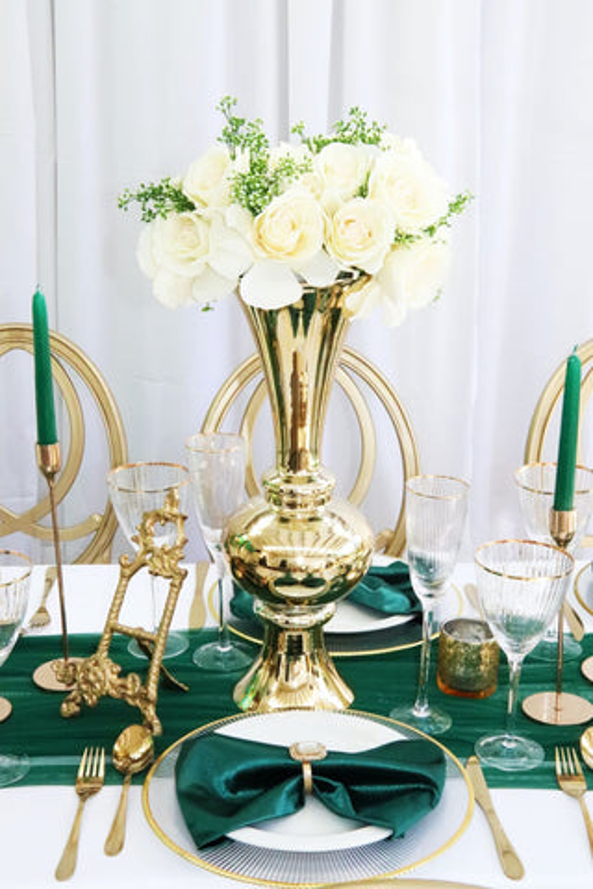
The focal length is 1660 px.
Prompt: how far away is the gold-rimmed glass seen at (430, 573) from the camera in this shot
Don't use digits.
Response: One hundred seventy-seven centimetres.

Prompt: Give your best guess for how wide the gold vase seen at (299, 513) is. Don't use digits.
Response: Fourteen centimetres.

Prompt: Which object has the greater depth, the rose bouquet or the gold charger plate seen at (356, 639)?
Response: The gold charger plate.

